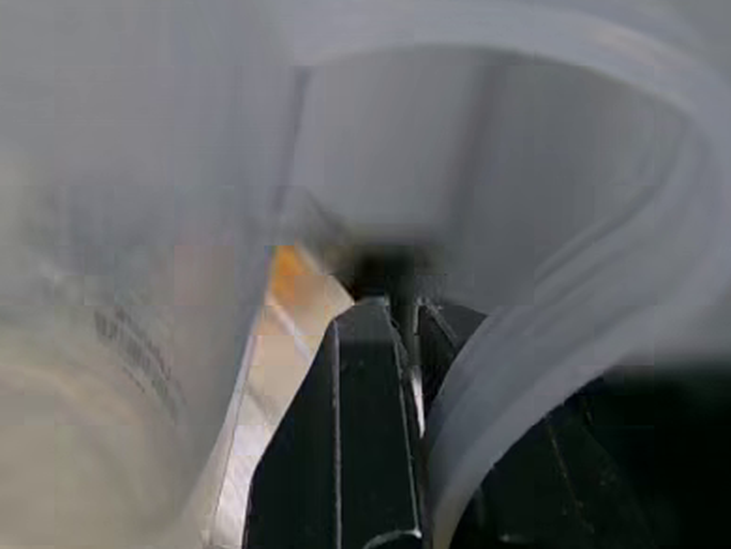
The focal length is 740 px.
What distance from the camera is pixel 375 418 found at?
0.067 m

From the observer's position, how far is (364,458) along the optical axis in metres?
0.064

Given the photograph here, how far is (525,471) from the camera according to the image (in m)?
0.064

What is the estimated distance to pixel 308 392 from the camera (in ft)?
0.239

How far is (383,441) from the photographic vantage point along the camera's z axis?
6.5cm

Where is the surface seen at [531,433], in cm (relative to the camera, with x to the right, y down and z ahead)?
(1.5, 1.4, 6.8)

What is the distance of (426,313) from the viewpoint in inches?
3.21

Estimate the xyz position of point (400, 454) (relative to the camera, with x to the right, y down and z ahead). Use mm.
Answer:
(3, 15, 64)

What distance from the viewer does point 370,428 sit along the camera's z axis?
0.218 ft

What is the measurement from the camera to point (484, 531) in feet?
0.201

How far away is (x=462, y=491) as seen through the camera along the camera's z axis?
0.065m
